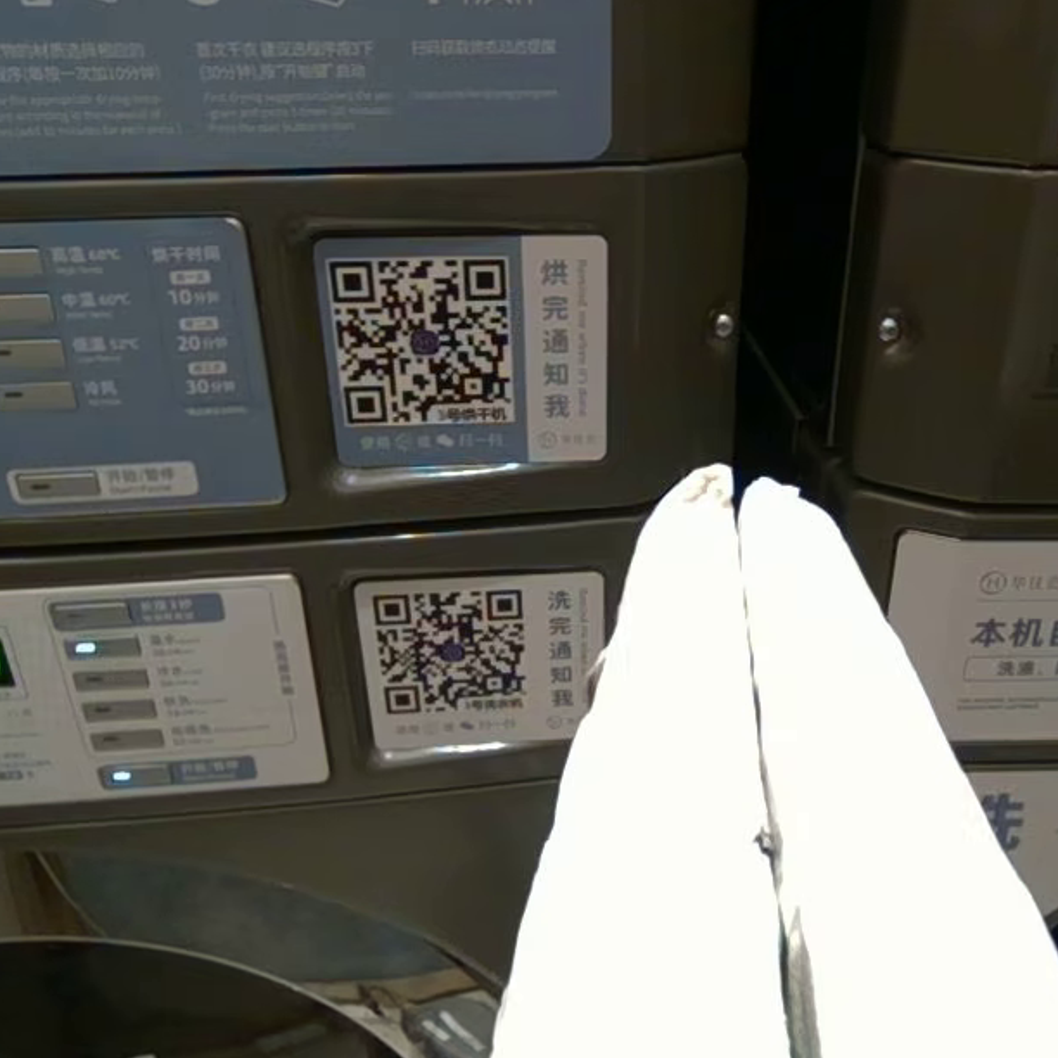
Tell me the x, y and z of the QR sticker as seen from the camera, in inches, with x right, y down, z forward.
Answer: (-2.9, -3.9, 15.7)
